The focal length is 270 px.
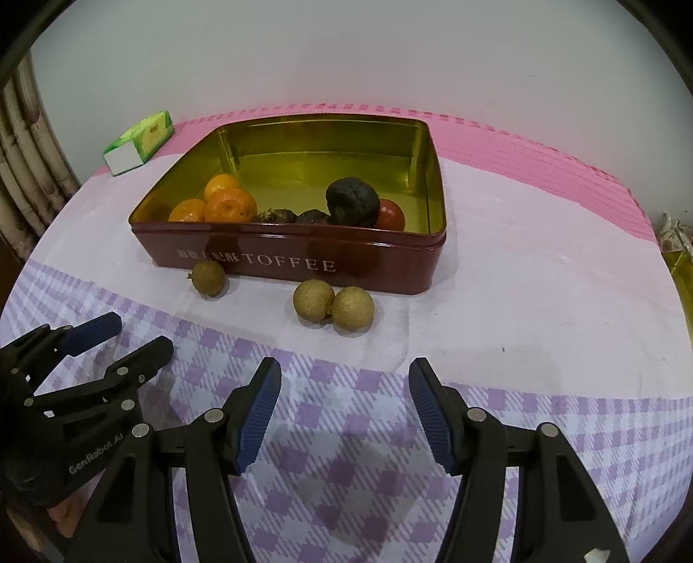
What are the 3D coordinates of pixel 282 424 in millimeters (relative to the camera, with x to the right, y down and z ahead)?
(-32, 69, 128)

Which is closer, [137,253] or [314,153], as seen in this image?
[137,253]

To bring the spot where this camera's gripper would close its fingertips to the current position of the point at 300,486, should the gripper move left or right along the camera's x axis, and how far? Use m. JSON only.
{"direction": "left", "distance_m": 0.023}

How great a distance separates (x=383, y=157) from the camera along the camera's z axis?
0.846 ft

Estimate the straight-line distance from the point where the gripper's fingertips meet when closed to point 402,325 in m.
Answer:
0.05

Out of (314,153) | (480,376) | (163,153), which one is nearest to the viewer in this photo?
(480,376)

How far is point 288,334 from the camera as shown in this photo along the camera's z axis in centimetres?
15.6

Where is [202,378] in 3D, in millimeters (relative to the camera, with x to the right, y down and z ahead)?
(-87, 51, 141)

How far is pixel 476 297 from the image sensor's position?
164mm

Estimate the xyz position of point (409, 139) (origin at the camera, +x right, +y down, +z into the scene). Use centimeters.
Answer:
(6.7, -15.8, 23.4)

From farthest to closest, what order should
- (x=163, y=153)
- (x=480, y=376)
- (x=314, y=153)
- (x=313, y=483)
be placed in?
(x=163, y=153) → (x=314, y=153) → (x=480, y=376) → (x=313, y=483)

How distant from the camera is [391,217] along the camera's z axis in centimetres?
17.0

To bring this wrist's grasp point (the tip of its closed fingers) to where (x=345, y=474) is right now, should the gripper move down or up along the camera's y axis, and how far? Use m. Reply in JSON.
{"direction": "down", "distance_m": 0.053}

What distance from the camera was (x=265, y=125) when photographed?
0.24 m

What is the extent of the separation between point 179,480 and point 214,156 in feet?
1.01

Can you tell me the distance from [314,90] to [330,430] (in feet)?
1.55

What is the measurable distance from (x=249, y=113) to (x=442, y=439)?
52.5 centimetres

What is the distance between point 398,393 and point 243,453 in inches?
3.56

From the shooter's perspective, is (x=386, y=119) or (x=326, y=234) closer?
(x=326, y=234)

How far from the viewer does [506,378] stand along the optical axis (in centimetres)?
13.3

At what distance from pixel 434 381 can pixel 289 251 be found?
10.4 cm

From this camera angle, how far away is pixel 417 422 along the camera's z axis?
0.407ft

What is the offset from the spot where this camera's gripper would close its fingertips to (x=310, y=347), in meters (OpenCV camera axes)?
(-0.020, -0.006, 0.022)

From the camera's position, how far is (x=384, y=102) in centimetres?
34.6

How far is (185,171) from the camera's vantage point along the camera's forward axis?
21.4 centimetres

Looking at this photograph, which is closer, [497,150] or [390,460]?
[390,460]
